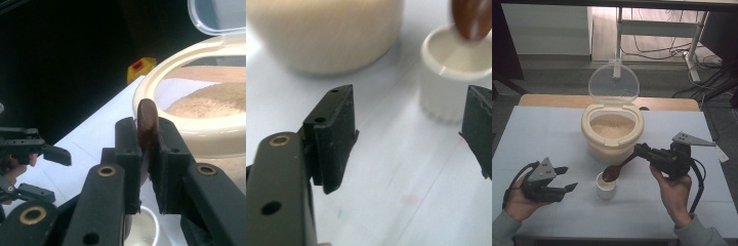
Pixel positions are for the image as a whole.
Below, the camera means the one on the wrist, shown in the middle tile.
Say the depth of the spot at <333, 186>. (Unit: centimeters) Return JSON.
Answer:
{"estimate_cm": 9.0}
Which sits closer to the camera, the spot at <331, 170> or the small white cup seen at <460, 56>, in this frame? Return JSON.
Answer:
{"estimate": "spot at <331, 170>"}
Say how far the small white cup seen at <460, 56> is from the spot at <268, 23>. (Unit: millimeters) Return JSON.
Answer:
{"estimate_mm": 175}
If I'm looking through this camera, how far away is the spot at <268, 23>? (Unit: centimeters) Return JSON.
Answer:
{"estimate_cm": 20.2}
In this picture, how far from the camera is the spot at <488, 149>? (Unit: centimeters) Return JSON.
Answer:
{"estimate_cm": 8.7}
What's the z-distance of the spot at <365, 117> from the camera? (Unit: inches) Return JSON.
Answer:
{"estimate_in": 9.2}
